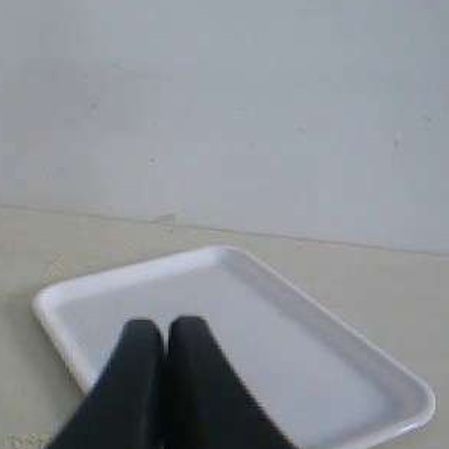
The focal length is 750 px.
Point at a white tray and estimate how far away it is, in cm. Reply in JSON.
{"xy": [332, 392], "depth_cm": 48.6}
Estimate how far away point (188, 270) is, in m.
0.642
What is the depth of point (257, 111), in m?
0.661
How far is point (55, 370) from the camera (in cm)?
51.3
